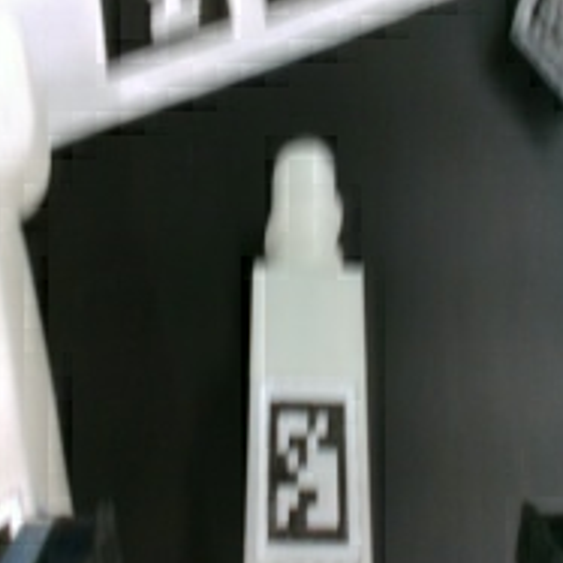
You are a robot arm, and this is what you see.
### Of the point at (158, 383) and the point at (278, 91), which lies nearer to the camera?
The point at (158, 383)

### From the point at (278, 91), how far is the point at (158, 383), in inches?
2.7 inches

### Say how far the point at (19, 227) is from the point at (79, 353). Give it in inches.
1.1 inches

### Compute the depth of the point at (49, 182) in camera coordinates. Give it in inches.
6.2 inches

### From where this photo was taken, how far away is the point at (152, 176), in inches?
6.3 inches

